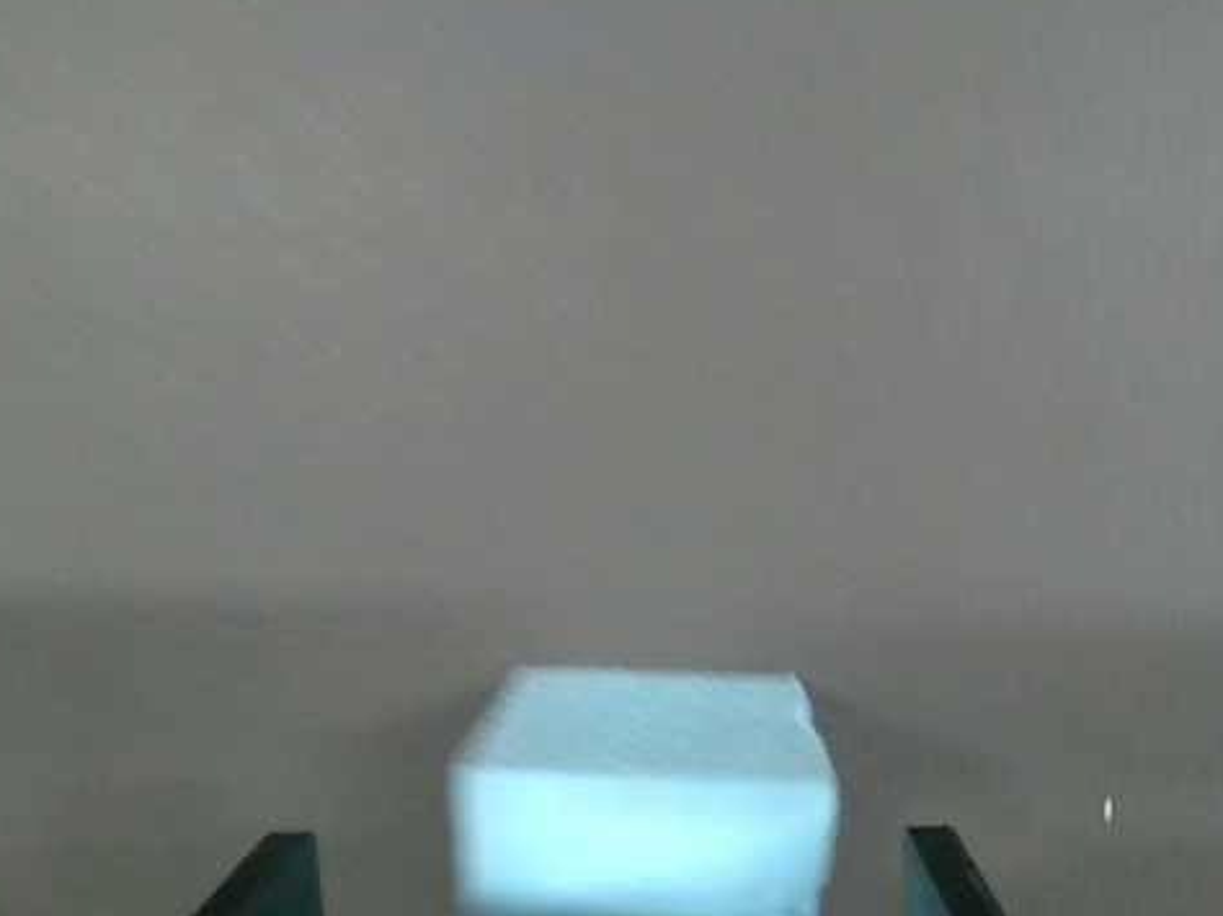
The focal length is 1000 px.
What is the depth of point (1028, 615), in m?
0.204
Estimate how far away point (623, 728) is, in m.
0.173
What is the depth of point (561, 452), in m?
0.203
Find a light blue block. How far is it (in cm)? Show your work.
Pixel: (646, 816)
Opposite edges: (457, 896), (819, 896)
Span in the image = 819 - 457 = 362 px
Physical span: about 5.5 cm
Distance from the camera = focal length * physical span / span in the image = 1000 * 5.5 / 362 = 15.2 cm
